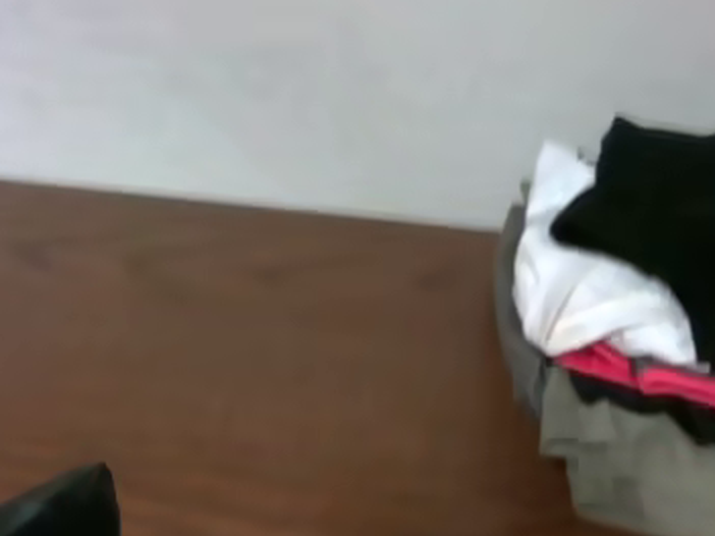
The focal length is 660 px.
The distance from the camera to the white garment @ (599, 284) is 36.1 cm.
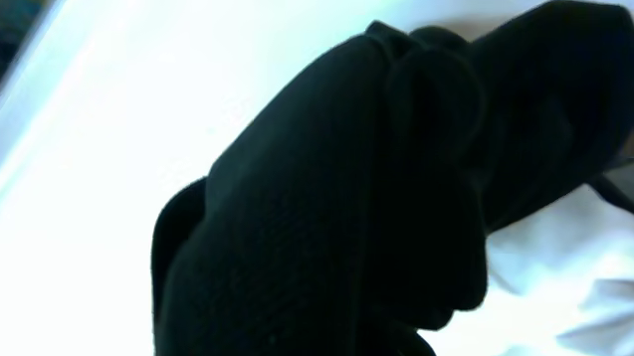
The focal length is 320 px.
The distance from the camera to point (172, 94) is 18.0 cm.
